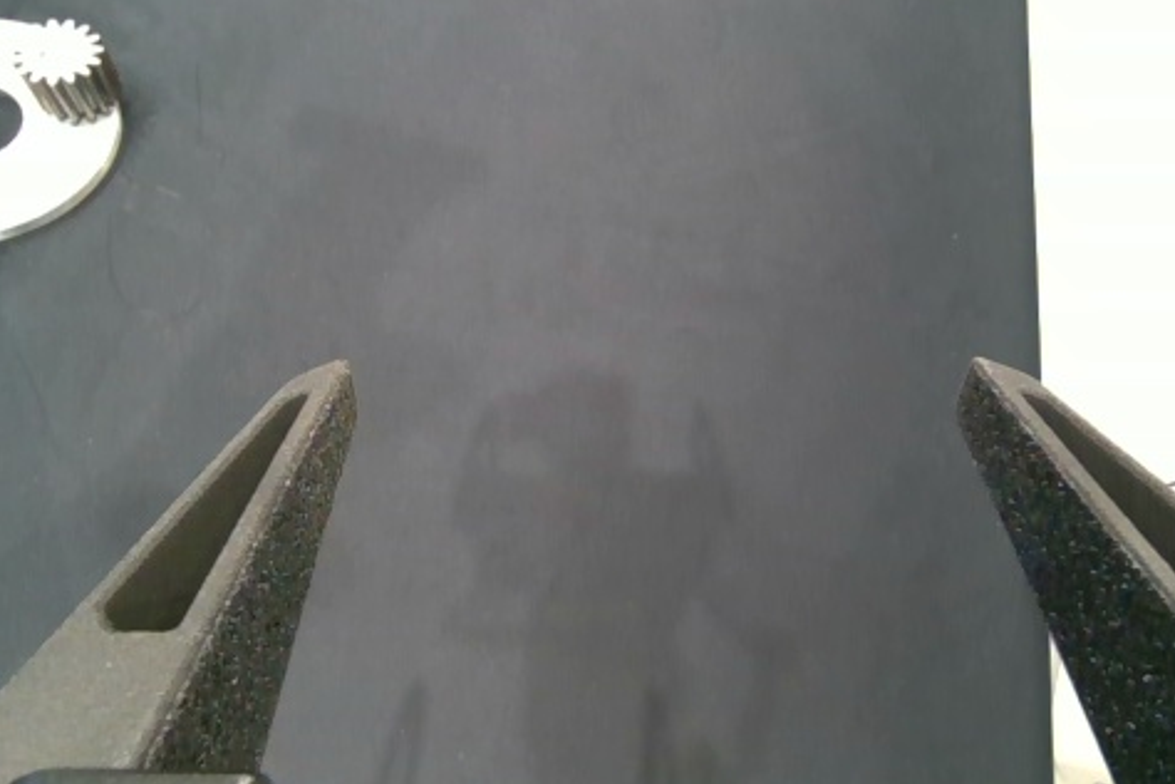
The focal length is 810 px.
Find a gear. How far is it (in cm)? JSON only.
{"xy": [63, 63], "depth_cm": 39.1}
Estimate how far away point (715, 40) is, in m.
0.502
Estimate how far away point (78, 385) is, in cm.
36.5
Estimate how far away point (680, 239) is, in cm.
43.8
